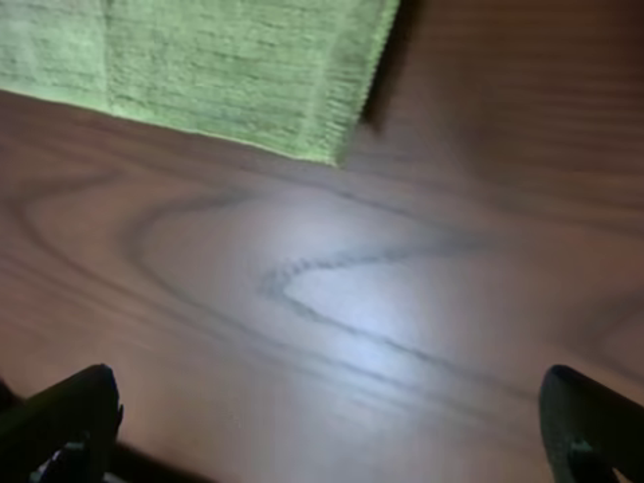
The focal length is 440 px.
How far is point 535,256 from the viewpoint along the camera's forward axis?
173 millimetres

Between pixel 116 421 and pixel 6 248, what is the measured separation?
10.51 inches

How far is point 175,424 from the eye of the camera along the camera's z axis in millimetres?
283

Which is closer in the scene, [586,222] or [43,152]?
[586,222]

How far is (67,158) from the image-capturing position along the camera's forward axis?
252 mm

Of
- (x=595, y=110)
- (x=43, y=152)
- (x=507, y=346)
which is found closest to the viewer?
(x=595, y=110)

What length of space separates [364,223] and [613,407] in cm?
13.2

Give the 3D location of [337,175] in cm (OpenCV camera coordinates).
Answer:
(0.7, -3.0, 19.4)

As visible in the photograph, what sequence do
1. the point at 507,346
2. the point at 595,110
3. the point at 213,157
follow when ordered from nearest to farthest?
the point at 595,110 < the point at 507,346 < the point at 213,157

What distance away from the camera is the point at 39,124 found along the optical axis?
0.25m

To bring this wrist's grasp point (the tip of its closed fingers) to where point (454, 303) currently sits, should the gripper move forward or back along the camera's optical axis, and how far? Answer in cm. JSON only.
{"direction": "forward", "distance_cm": 9.6}

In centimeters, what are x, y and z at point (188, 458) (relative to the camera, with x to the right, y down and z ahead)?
(-8.8, 14.4, 28.7)

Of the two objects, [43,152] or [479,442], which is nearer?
[479,442]

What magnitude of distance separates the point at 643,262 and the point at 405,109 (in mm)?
106

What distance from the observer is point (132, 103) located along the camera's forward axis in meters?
0.22

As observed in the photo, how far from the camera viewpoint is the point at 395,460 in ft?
0.74

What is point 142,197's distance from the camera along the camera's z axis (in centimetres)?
24.0

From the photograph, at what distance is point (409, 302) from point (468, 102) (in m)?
0.09

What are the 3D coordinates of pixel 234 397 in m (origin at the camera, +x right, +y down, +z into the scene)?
(-0.052, 0.092, 0.256)

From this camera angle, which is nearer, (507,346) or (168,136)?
(507,346)

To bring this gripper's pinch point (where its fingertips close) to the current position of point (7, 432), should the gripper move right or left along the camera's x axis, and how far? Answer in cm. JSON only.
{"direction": "left", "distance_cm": 4.7}

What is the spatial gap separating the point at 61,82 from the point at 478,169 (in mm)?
224

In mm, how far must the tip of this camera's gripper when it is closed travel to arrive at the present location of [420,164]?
115

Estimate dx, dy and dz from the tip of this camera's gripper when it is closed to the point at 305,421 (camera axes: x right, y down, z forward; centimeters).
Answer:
(-0.9, 6.5, 14.6)

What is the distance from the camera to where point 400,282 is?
0.20m

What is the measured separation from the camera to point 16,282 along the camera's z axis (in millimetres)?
304

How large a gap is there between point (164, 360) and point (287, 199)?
139mm
